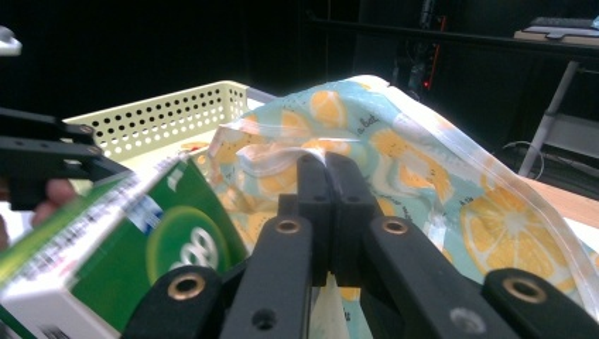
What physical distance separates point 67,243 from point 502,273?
134 millimetres

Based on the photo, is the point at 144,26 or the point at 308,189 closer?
the point at 308,189

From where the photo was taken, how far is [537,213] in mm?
117

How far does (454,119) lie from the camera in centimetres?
179.0

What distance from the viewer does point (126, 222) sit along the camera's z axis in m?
0.12

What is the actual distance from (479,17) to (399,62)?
1.532 ft

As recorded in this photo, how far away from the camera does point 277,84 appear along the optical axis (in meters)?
1.61

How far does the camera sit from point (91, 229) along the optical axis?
0.371 ft

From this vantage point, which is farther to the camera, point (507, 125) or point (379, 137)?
point (507, 125)

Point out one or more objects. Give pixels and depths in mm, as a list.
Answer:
- lemon-print bag [438, 184]: 138 mm

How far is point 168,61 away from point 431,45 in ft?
4.86

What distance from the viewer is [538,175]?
145.1 cm

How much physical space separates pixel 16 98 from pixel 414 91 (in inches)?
72.65

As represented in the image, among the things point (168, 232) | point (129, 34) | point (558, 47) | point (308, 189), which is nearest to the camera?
point (308, 189)

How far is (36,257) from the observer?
0.11 metres

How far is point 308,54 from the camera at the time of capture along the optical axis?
148.6 cm

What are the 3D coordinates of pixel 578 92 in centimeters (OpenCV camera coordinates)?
(115.7, -31.8, 126.4)

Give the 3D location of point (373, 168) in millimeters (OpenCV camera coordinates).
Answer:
(36, 0, 147)
